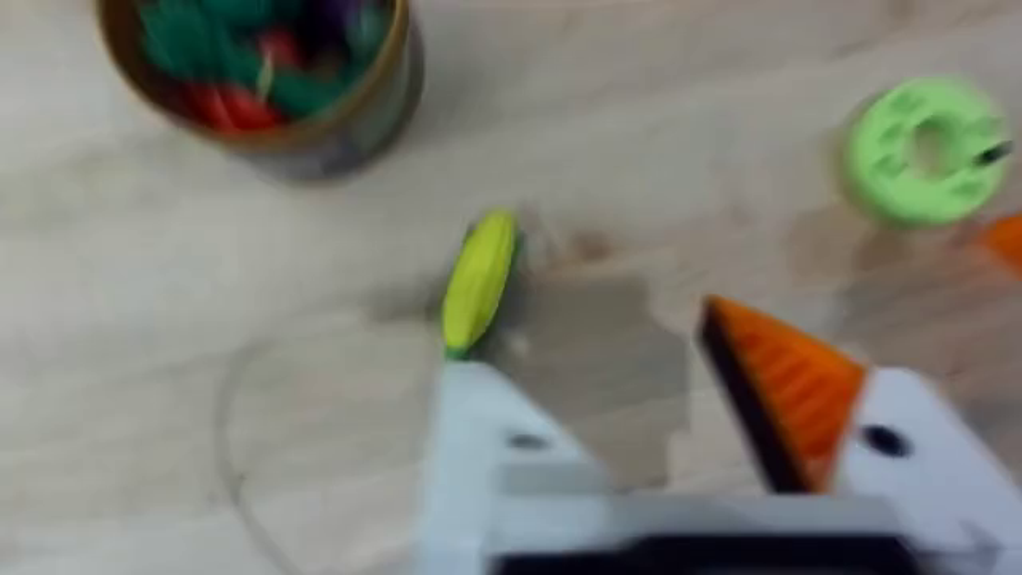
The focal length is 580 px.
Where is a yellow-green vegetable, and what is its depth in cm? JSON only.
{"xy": [478, 280], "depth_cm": 33.2}
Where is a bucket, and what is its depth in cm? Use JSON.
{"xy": [256, 72], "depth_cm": 28.2}
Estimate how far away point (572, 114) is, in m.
0.366
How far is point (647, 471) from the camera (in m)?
0.358
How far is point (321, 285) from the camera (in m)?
0.360
